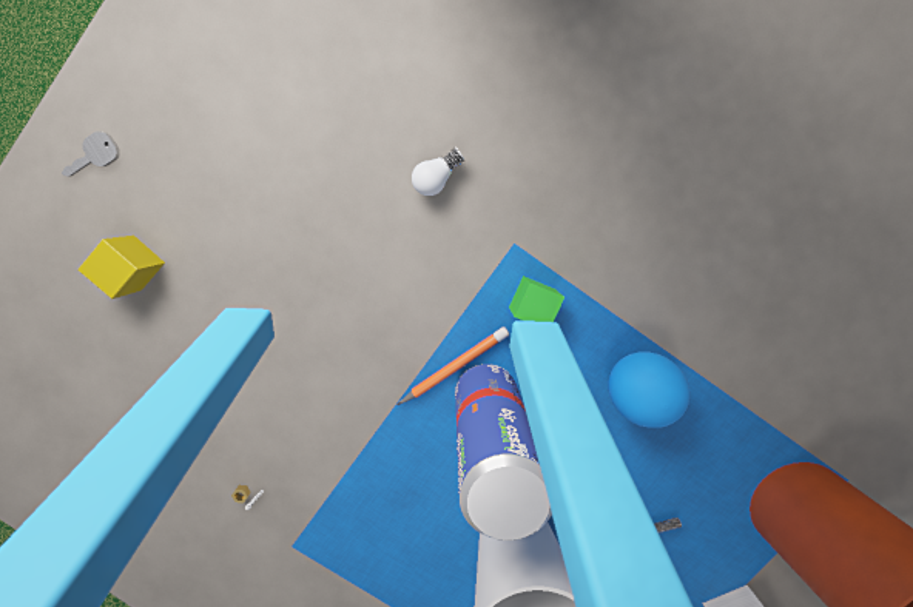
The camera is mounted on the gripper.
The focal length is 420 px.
Input: relative position of the key at x=94, y=153 wrt fingertips in gripper coords
Output: For the tool tip to get to the key at x=94, y=153, move it 259 mm left, 9 mm up and 240 mm forward.
Input: You're looking through the wrist camera. How would you move to aim straight at the ball at x=648, y=390?
Output: The alignment correction needed for the ball at x=648, y=390 in the gripper frame is 162 mm right and 142 mm down.
Input: Along the tool's pointing axis, how far past the tip is the ball at x=648, y=390?
Output: Ignoring sideways offset, the ball at x=648, y=390 is ahead of the fingertips along the gripper's pointing direction by 142 mm.
Input: My fingers need to get to the pen at x=457, y=364. Left or right, up or down, forward or back, by how much each?
Output: The move that takes the tool tip to the pen at x=457, y=364, in its own frame, is 26 mm right, 153 mm down and 187 mm forward.
Input: For alignment with the can at x=497, y=456, what lateral step should the arm take?
Output: The left-right offset of the can at x=497, y=456 with respect to the end effector is 44 mm right.
Input: How far ahead of the fingertips, along the approach axis, is the bulb at x=435, y=173?
Output: Ignoring sideways offset, the bulb at x=435, y=173 is ahead of the fingertips along the gripper's pointing direction by 212 mm.
Input: Please tell me if, in the camera image, the end effector must shift up or down to be aimed at the cup at x=517, y=575.
Output: In this camera frame, the fingers aim at the cup at x=517, y=575 once they move down.
